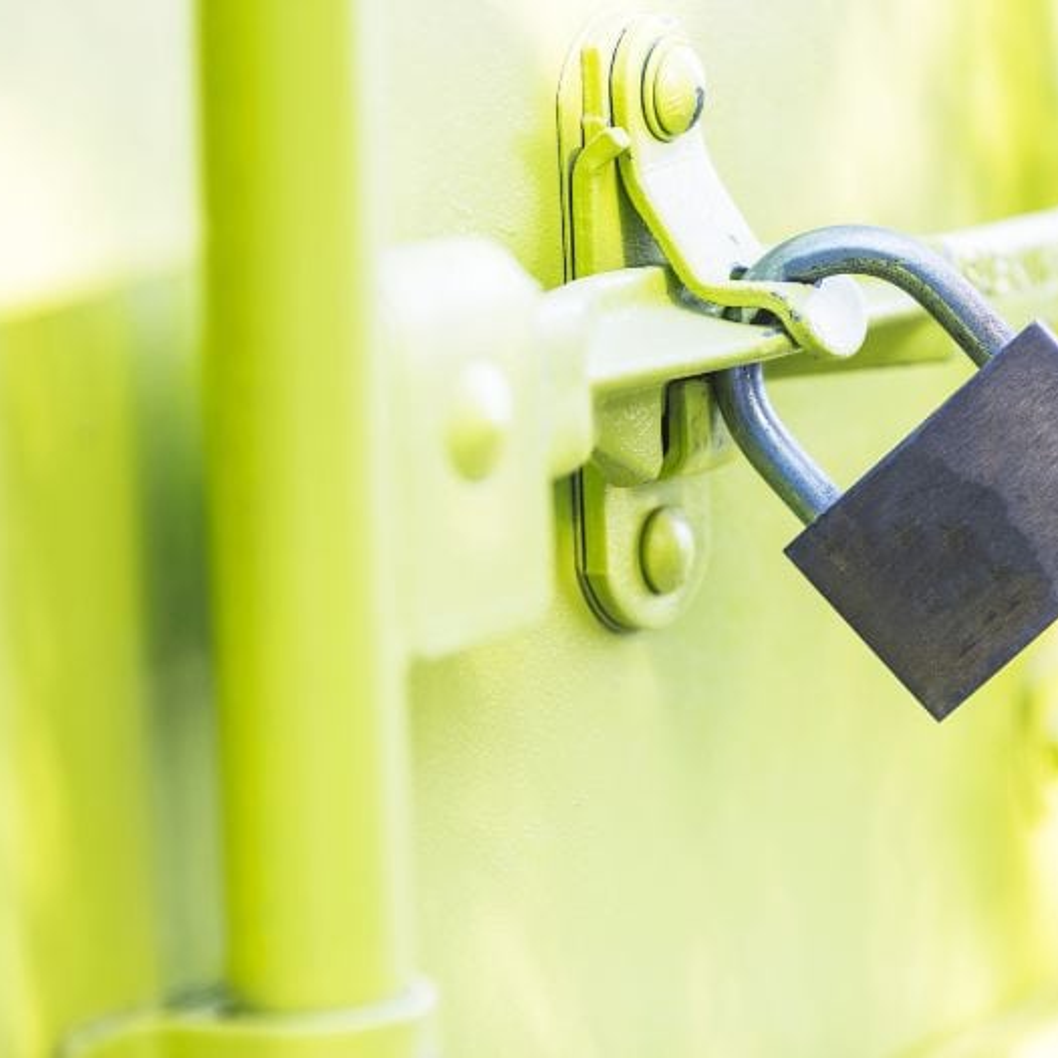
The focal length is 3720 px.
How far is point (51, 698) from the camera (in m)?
0.589
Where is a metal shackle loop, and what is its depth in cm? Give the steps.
Pixel: (817, 269)
Edges: (748, 458), (930, 248)
Span in the image = √((930 − 748)² + (458 − 248)²) = 278 px
True span ≈ 5.1 cm
Distance = focal length × true span ÷ span in the image = 3720 × 5.1 ÷ 278 = 68.2 cm
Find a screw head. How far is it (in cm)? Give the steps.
Pixel: (478, 420)
Edges: (472, 480), (486, 363)
Span in the image = √((486 − 472)² + (480 − 363)²) = 118 px
True span ≈ 1.9 cm
Distance = focal length × true span ÷ span in the image = 3720 × 1.9 ÷ 118 = 59.9 cm
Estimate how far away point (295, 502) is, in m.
0.568
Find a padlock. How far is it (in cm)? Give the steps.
Pixel: (958, 484)
Edges: (821, 230), (1042, 629)
Span in the image = √((1042 − 821)² + (629 − 230)²) = 456 px
True span ≈ 7.9 cm
Distance = focal length × true span ÷ span in the image = 3720 × 7.9 ÷ 456 = 64.4 cm
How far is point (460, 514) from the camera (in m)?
0.605
